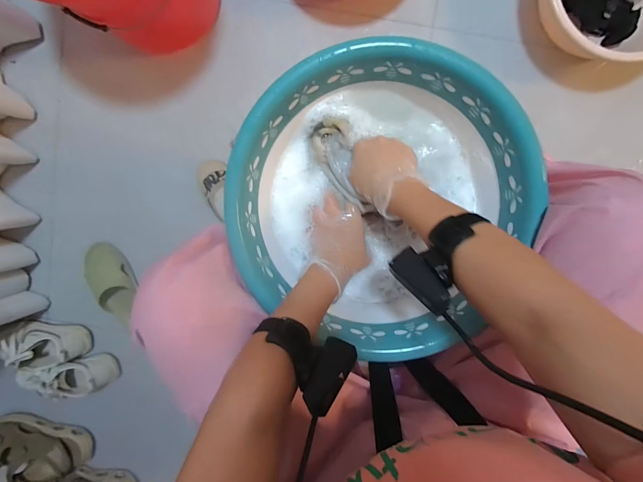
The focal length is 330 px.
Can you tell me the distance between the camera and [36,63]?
0.73m

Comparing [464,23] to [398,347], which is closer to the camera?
[398,347]

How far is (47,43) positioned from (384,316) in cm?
91.3

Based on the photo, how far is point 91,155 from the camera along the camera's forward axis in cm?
80.0

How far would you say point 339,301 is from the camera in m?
0.48

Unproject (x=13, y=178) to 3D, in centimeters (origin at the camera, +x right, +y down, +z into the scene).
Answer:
(-69.6, -14.2, 75.1)

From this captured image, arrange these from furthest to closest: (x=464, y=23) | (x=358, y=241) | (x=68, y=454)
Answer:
(x=464, y=23) → (x=68, y=454) → (x=358, y=241)

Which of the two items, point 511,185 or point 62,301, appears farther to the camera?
point 62,301

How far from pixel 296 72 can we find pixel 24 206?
2.457ft

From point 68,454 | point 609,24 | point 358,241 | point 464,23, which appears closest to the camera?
point 358,241

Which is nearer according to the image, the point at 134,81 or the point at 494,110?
the point at 494,110

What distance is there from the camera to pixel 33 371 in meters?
0.76

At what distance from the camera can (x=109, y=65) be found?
0.76 m

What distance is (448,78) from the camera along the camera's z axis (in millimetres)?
389

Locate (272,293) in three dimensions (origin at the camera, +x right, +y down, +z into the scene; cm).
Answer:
(-6.1, 6.6, 41.9)

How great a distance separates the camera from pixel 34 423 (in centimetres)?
81.2

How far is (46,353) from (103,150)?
49.7 cm

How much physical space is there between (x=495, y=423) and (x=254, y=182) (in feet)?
1.36

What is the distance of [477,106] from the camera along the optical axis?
394 millimetres

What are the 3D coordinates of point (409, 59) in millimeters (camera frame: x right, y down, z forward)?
(102, -209, 383)

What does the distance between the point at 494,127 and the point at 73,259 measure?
0.95 m

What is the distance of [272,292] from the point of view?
419 mm

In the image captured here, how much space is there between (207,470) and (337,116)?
1.326 ft
